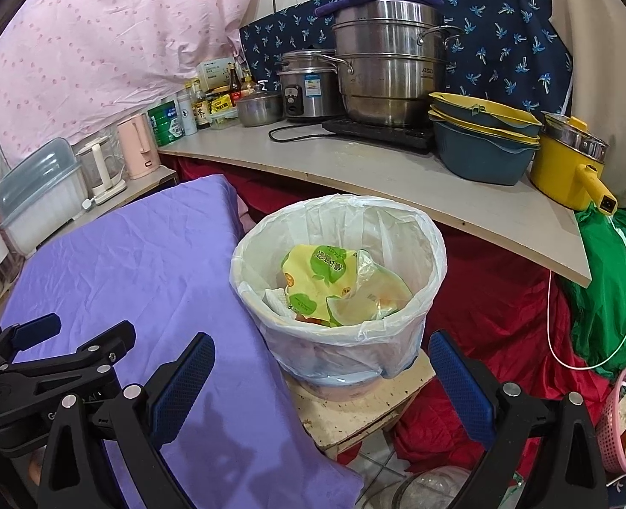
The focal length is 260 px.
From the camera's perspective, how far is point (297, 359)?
280mm

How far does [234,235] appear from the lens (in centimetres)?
41.1

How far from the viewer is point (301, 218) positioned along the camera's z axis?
1.319ft

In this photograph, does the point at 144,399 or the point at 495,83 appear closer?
the point at 144,399

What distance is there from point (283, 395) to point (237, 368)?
5.1 cm

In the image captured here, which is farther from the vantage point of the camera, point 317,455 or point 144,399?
point 317,455

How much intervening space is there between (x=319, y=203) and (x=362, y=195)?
0.226ft

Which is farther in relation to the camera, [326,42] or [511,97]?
[326,42]

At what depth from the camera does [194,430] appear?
179 mm

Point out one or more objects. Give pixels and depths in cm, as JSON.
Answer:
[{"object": "wrapper", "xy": [318, 282], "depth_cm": 32.5}]

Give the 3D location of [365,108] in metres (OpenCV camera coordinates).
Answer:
(0.117, -0.338, 0.539)

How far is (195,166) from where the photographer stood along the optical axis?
796 mm

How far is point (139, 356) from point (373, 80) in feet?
2.07

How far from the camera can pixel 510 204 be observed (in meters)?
0.34

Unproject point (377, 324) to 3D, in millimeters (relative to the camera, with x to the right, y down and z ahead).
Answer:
(54, 59, 215)

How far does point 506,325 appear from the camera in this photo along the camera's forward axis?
450mm

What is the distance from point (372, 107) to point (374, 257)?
357 mm

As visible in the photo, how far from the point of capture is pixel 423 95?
0.47 metres
